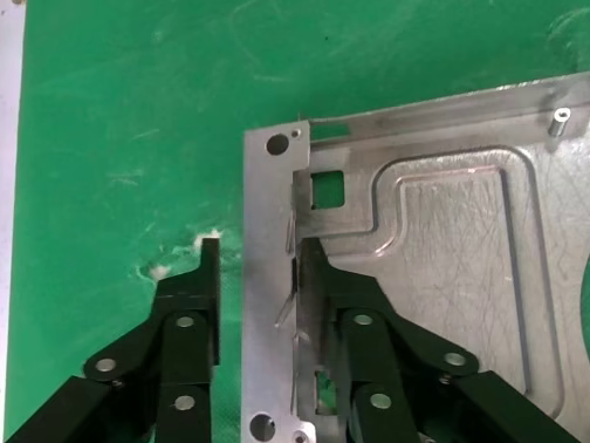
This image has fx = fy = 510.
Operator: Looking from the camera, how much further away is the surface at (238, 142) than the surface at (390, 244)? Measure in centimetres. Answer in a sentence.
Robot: The distance from the camera to the surface at (238, 142) exceeds that to the surface at (390, 244) by 3.0 centimeters.
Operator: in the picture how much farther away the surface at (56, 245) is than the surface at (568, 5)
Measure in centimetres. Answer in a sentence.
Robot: With the surface at (568, 5) set to zero depth, the surface at (56, 245) sits at 3.6 centimeters.
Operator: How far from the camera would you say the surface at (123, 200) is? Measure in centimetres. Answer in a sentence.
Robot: The estimated depth of the surface at (123, 200) from the camera is 22.1 centimeters.
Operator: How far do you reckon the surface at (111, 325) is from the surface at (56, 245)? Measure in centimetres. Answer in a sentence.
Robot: In the real scene, the surface at (111, 325) and the surface at (56, 245) are separated by 5.1 centimeters, point to point.
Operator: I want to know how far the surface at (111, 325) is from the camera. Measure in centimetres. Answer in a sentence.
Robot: The scene depth at the surface at (111, 325) is 20.4 centimeters.
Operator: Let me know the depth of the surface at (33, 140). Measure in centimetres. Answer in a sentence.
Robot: The z-distance from the camera to the surface at (33, 140) is 24.7 centimeters.
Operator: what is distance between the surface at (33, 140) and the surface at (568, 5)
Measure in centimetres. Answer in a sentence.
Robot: The real-world distance between the surface at (33, 140) and the surface at (568, 5) is approximately 23.4 centimeters.
